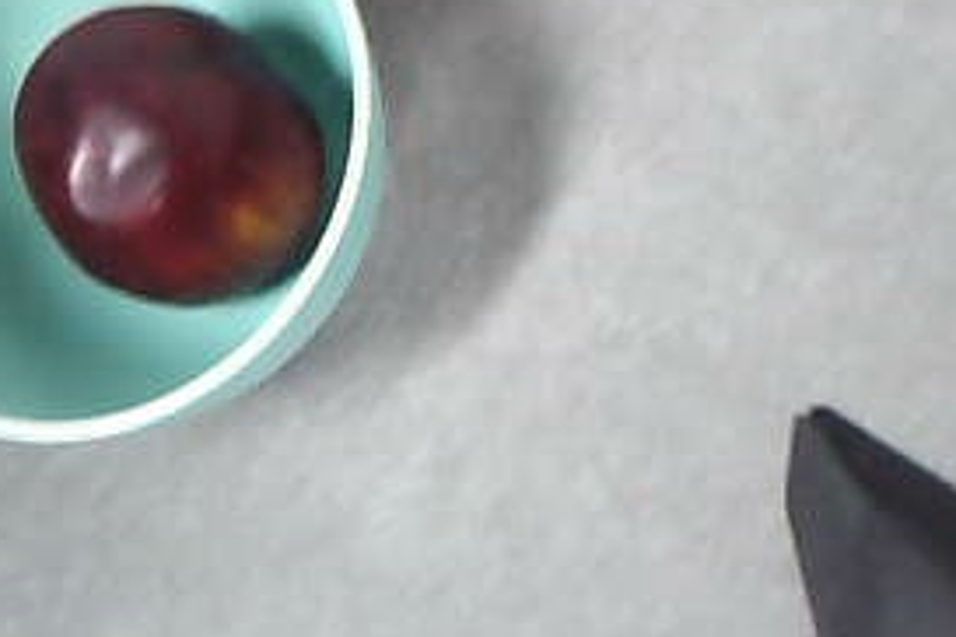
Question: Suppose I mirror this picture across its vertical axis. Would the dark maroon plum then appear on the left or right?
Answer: right

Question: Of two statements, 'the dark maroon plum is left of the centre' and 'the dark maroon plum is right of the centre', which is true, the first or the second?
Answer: the first

